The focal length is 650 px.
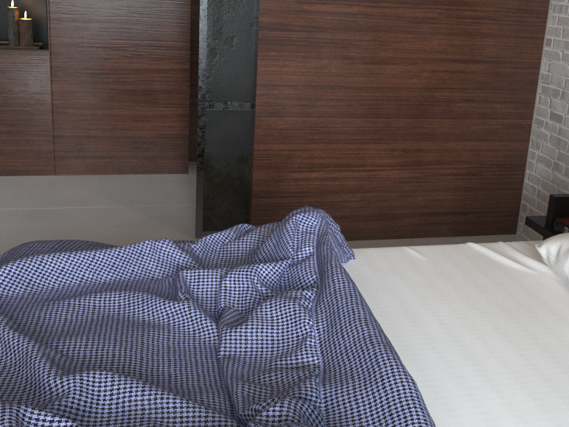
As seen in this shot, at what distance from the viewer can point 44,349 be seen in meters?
1.36

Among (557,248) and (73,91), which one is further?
(73,91)

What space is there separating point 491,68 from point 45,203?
258cm

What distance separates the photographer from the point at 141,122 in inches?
167

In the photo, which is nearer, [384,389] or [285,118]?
[384,389]

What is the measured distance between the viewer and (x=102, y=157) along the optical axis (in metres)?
4.27

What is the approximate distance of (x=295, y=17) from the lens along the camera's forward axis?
9.79 feet

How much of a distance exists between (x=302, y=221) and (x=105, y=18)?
2.73m

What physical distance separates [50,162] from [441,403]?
11.1 ft

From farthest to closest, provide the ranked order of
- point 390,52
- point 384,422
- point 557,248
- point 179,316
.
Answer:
point 390,52 → point 557,248 → point 179,316 → point 384,422

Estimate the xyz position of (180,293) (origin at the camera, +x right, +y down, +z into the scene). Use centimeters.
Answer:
(-26, 19, 166)

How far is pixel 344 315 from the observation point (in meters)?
1.47

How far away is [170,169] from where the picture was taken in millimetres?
4390

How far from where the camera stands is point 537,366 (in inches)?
64.0

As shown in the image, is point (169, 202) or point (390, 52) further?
point (169, 202)

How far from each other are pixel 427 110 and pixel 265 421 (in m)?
2.43

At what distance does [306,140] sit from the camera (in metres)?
3.21

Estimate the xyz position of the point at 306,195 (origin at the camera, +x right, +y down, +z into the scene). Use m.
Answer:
(0.11, -0.09, 3.31)

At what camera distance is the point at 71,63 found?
4.03 m

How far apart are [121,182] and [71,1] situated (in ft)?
3.77

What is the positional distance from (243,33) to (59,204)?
152 centimetres

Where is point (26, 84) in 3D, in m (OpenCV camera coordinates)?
(-1.59, -0.80, 4.02)

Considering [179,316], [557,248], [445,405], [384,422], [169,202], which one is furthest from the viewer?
[169,202]
